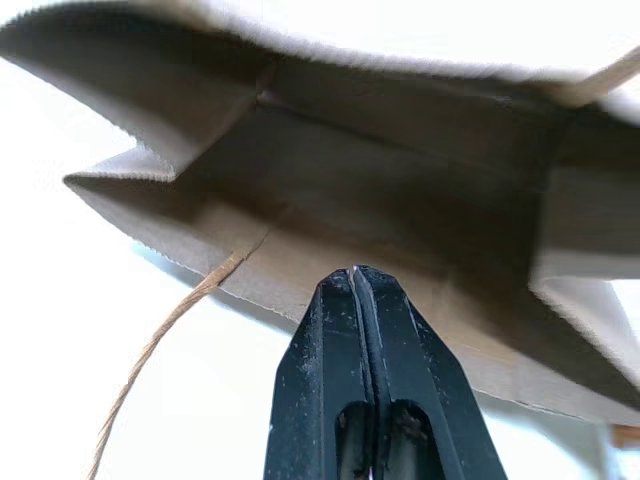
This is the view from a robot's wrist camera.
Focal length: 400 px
Prompt: Looking at this photo, what's the depth of point (235,283)?
Response: Around 6.1 in.

Prompt: Which object lies further away from the lens, point (557,390) or point (375,301)?
Response: Point (557,390).

Prompt: How far from the camera would you say point (347,351) is?
Response: Around 2.6 in.

Prompt: What's the distance from my viewpoint to point (557,404)?
Response: Around 4.5 in.

Prompt: How far apart are point (235,283) and point (557,404) in real space, point to point?
Response: Around 4.5 in.

Prompt: Estimate the distance from the camera to point (240,289).
Response: Around 6.1 in.

